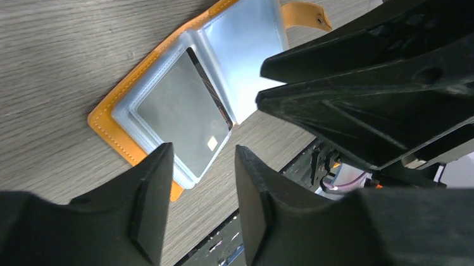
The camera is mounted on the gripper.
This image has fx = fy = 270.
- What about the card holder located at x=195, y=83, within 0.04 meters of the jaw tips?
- no
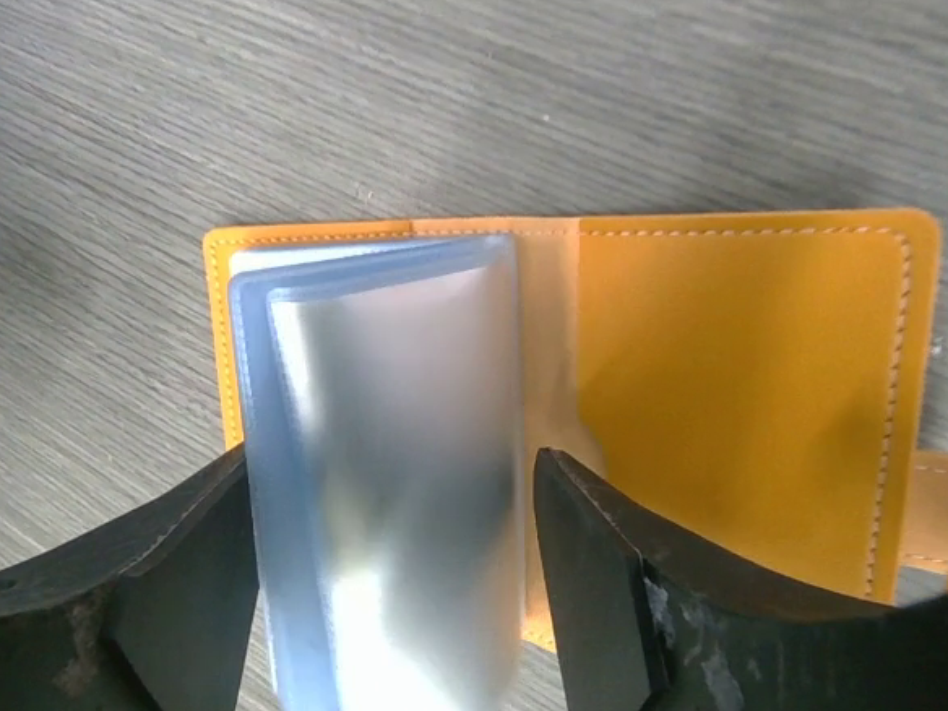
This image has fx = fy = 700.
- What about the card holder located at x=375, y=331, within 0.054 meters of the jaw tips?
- yes
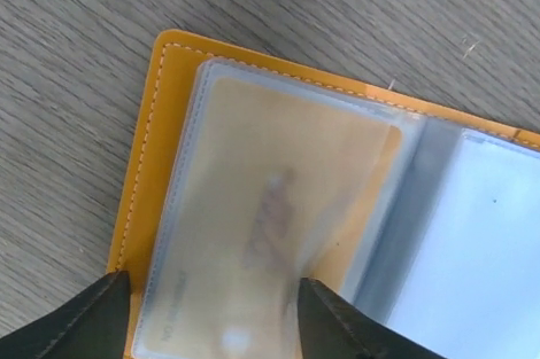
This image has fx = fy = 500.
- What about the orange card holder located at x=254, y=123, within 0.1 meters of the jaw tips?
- yes
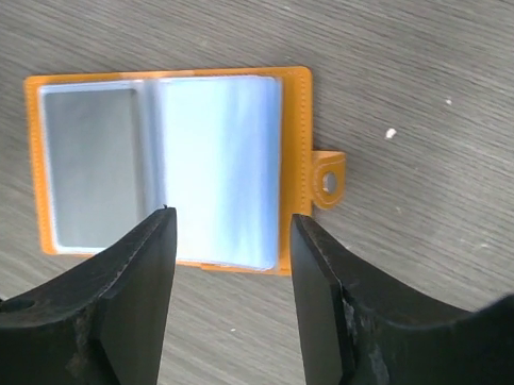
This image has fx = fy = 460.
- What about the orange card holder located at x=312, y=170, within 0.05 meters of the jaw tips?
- no
